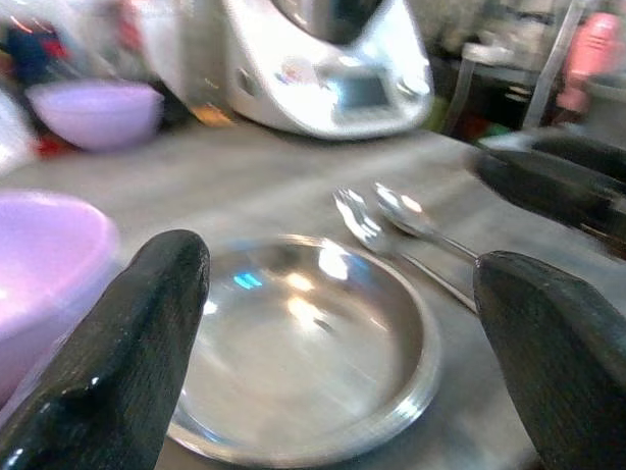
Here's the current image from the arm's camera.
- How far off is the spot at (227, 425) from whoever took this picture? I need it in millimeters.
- 187 millimeters
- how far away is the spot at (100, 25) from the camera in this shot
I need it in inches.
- 23.2 inches
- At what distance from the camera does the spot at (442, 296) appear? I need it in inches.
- 11.4 inches
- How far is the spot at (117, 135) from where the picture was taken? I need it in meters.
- 0.506 meters
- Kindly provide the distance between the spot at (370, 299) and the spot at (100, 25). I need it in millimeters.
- 584 millimeters
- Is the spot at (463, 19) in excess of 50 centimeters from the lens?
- Yes
